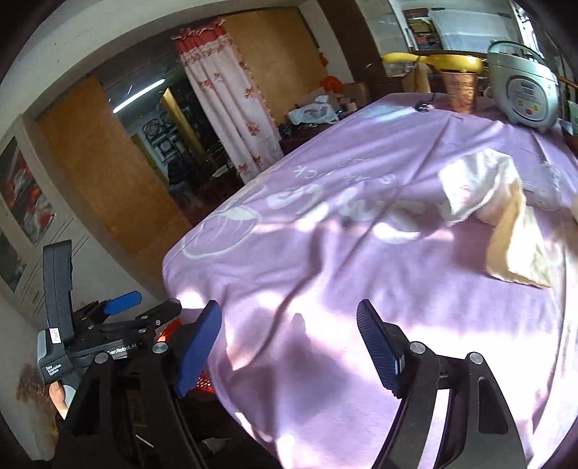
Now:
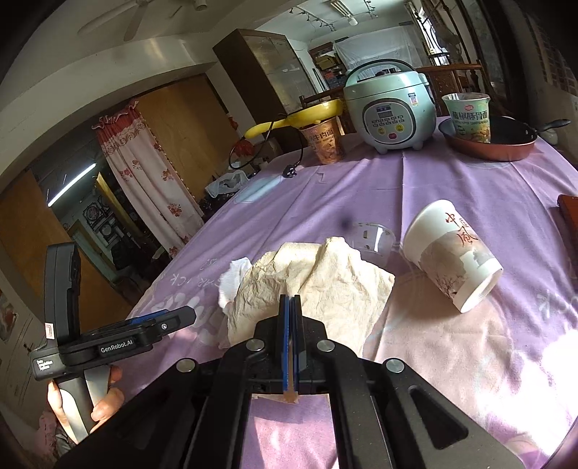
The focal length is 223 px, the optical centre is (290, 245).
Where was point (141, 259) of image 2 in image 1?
[199, 176]
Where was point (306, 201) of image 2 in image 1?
[458, 135]
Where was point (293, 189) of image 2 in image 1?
[434, 122]
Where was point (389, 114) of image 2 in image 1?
[530, 92]
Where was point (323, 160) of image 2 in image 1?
[457, 107]
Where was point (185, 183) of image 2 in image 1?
[267, 104]
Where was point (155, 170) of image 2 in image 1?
[238, 86]
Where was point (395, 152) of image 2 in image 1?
[524, 127]
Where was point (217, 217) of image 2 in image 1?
[342, 126]
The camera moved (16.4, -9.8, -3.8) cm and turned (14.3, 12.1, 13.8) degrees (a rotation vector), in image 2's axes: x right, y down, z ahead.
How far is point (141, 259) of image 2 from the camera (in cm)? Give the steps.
Same point in image 1: (199, 176)
Lens distortion: too large to triangulate
Depth ≈ 313.6 cm
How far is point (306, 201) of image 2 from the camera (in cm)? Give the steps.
Same point in image 1: (458, 135)
Lens distortion: too large to triangulate
Depth ≈ 43.5 cm
